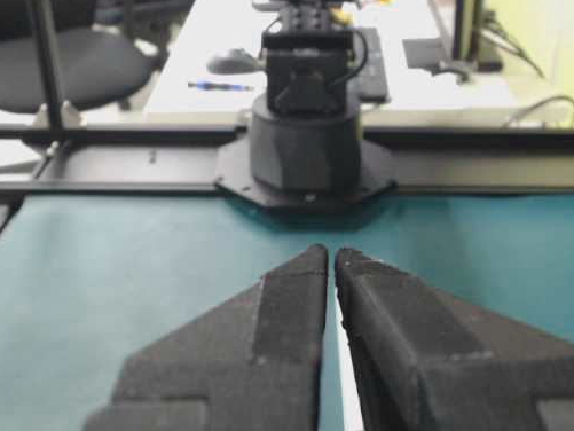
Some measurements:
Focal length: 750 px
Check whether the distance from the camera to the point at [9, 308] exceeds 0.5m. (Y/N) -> Y
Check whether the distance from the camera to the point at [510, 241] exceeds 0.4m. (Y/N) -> Y
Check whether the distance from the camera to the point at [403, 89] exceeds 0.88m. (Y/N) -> Y
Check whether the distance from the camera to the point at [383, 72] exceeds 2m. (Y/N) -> N
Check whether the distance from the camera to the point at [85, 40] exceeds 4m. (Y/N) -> N
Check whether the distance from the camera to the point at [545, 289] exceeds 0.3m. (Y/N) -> Y
